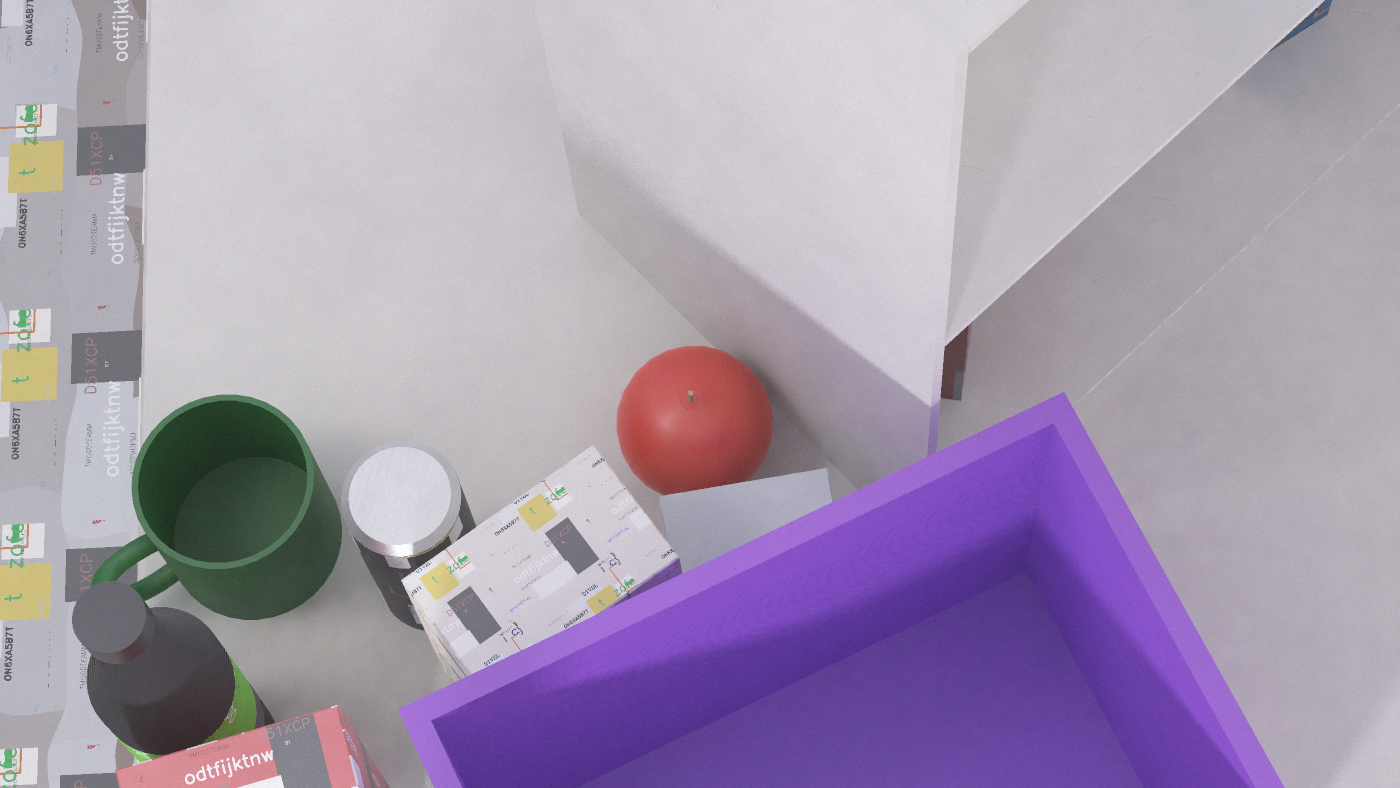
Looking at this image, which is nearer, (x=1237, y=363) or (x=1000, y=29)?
(x=1000, y=29)

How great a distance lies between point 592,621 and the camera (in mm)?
1297

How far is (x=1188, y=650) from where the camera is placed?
4.209 ft

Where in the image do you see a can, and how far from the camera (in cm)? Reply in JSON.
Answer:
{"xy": [403, 515], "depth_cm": 140.6}

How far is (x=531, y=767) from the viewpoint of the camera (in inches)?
56.11

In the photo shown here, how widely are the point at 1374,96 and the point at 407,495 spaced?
53.1cm

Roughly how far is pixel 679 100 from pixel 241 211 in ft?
1.222

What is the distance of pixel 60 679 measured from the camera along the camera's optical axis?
2195 mm

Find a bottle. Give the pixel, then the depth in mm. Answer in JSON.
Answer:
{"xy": [160, 674], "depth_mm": 1339}

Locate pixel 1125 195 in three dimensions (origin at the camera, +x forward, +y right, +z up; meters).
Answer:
(1.579, 0.208, 0.097)

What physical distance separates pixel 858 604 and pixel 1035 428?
0.157 metres

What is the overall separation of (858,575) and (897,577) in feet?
0.126

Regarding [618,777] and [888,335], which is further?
[618,777]

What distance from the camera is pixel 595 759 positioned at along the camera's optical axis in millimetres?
1465

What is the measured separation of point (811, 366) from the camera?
1442 mm

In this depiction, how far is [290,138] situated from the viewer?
1.615m

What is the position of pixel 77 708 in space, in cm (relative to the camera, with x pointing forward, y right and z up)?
(218.8, -42.2, -21.3)

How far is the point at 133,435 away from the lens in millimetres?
2251

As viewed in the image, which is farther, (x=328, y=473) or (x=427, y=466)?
(x=328, y=473)
